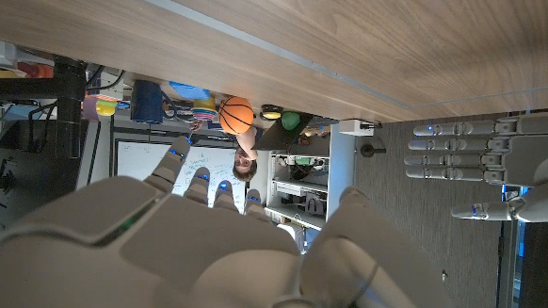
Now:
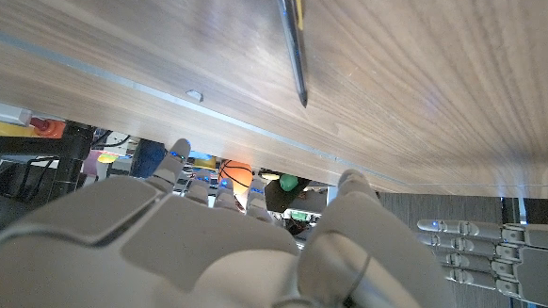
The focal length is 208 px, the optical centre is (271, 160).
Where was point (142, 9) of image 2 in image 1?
out of view
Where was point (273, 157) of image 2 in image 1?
[272, 84]
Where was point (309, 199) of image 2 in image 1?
[312, 144]
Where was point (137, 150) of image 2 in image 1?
[133, 95]
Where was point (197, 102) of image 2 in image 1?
[182, 0]
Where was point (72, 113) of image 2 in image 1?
[57, 42]
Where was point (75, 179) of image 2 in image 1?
[78, 120]
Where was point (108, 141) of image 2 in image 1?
[102, 84]
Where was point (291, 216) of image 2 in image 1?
[295, 161]
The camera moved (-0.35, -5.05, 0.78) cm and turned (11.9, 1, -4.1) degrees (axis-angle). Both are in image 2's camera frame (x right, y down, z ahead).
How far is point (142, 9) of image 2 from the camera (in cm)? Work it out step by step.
In image 1: out of view, so can't triangulate
Depth by eye ~ 11.8 cm
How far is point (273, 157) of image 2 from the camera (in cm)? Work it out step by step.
In image 1: (272, 84)
Lens distortion: small, but non-square pixels can throw off triangulation
Depth by eye ~ 47.1 cm
